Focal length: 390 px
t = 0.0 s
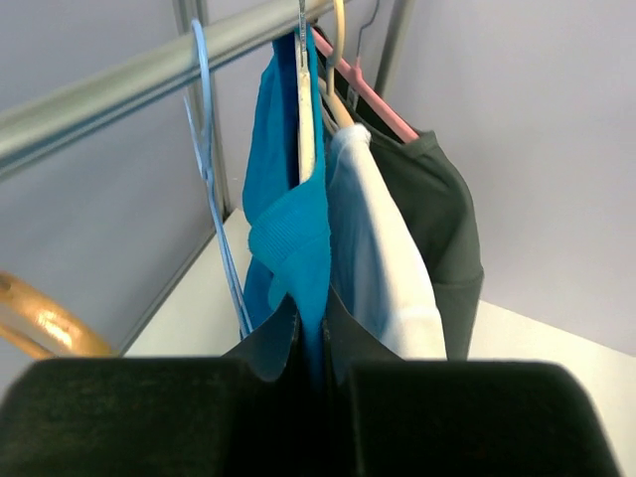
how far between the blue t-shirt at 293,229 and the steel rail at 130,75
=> I get 4.1 in.
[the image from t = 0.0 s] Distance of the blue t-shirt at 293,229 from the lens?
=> About 4.6 in from the camera.
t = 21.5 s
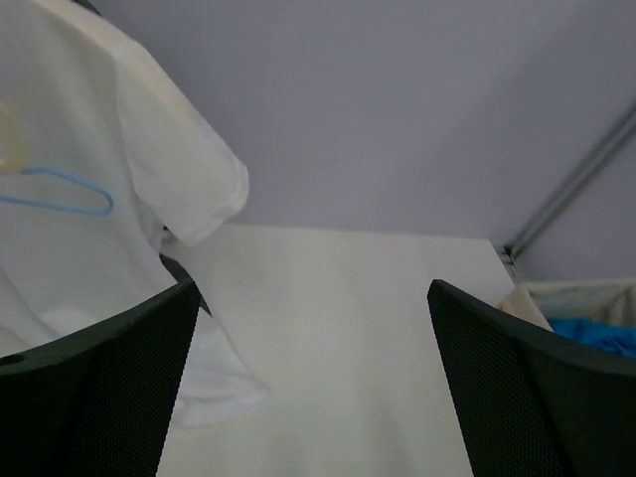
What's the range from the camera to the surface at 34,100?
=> About 12.0 in from the camera.
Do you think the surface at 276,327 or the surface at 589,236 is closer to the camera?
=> The closer one is the surface at 276,327.
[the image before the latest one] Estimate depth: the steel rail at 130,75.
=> Roughly 6.2 in from the viewpoint.
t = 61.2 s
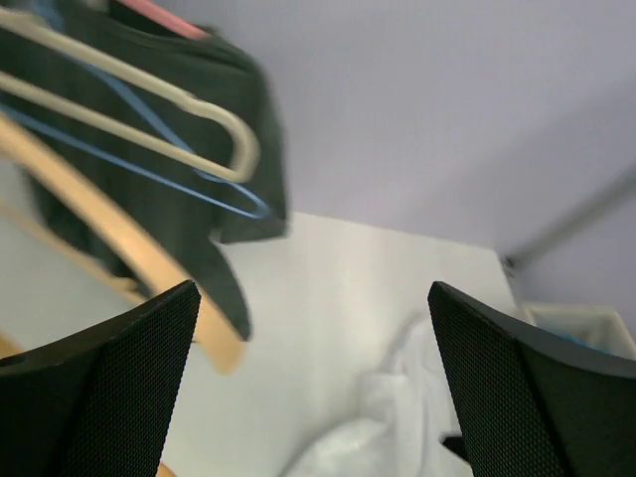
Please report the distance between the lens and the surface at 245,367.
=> 24.4 in.
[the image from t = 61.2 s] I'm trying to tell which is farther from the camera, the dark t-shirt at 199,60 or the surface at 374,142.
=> The surface at 374,142 is farther.
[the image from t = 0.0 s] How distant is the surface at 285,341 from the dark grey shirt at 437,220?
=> Around 9.0 in.
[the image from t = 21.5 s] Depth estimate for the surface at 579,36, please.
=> Somewhere near 21.9 in.
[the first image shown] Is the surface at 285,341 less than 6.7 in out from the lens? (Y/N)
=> Y.
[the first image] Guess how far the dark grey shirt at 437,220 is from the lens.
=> The dark grey shirt at 437,220 sits about 11.5 in away.
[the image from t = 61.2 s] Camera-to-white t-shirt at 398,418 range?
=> Roughly 24.2 in from the viewpoint.
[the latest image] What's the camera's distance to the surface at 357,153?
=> Its depth is about 27.6 in.
